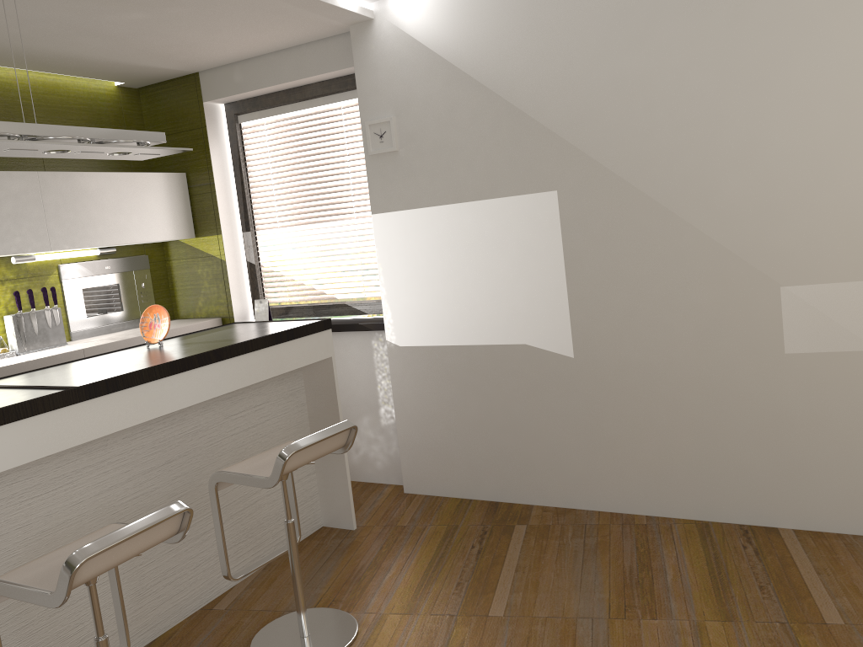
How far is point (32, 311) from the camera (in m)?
4.170
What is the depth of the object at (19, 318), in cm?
411.4
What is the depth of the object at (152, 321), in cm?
347.1
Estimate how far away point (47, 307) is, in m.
4.247
